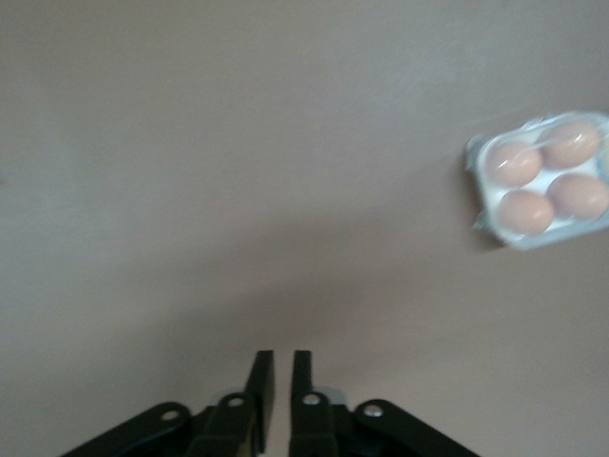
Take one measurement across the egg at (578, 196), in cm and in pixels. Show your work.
Physical size ~ 3.8 cm
Edges: (578, 173), (578, 218)
Size in pixels = 218 - 173 = 45 px
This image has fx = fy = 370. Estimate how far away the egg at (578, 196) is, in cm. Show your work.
Distance from the camera = focal length * physical size / size in pixels = 370 * 3.8 / 45 = 31.2 cm
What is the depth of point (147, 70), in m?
0.360
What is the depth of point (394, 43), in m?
0.340
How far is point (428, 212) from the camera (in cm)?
36.8
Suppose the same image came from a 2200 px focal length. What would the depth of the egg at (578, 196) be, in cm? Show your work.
Distance from the camera = focal length * physical size / size in pixels = 2200 * 3.8 / 45 = 185.8 cm
